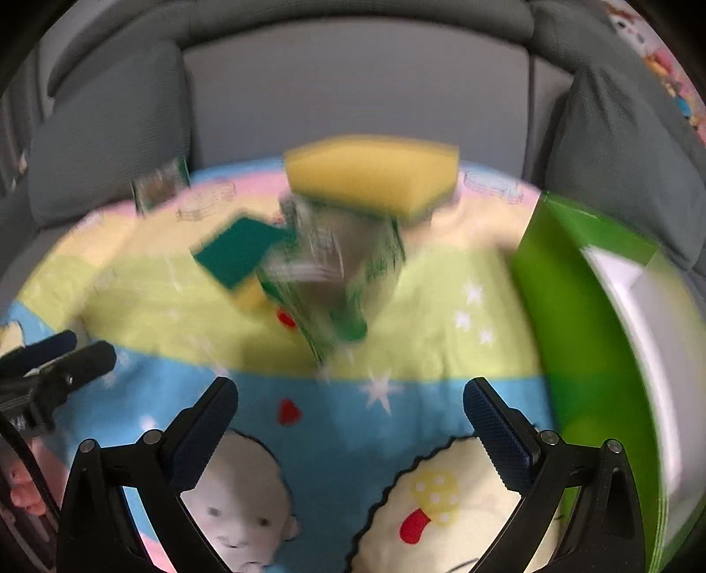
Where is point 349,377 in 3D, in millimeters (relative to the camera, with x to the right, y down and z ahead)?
(-1, 44, 154)

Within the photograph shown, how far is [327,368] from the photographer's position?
6.20 inches

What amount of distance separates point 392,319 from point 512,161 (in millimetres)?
488

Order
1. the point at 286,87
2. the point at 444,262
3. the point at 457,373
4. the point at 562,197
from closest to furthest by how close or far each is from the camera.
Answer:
the point at 457,373 < the point at 444,262 < the point at 562,197 < the point at 286,87

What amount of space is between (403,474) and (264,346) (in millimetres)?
114

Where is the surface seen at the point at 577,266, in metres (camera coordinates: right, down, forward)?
(0.119, -0.019, 0.105)

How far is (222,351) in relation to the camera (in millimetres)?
166

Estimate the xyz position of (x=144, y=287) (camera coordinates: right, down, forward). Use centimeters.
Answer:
(-20.7, -1.5, 21.5)

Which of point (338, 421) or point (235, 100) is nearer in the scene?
point (338, 421)

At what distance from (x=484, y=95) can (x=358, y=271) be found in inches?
19.81

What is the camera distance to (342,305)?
0.447 feet

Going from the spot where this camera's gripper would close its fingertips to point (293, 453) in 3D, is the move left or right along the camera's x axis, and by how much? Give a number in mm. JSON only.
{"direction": "left", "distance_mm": 31}

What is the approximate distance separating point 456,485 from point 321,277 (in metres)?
0.126

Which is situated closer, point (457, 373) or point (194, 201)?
point (457, 373)

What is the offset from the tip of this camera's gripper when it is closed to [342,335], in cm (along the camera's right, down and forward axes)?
(-0.5, -1.8, 1.7)

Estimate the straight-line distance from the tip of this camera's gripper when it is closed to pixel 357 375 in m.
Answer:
0.026

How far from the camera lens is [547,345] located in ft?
0.447

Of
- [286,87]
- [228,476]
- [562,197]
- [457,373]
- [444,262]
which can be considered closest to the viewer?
[228,476]

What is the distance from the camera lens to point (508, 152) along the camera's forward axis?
0.418m

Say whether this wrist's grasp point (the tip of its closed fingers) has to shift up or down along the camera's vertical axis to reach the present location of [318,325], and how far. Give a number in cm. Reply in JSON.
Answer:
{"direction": "up", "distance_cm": 2.5}

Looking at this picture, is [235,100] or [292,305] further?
[235,100]

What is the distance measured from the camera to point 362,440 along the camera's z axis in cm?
12.9

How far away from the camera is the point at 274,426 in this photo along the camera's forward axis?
0.442ft

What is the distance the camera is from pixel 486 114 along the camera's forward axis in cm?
38.1

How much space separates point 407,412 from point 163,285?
0.772ft

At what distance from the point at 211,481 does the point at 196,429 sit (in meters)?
0.077

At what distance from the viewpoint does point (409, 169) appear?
118 mm
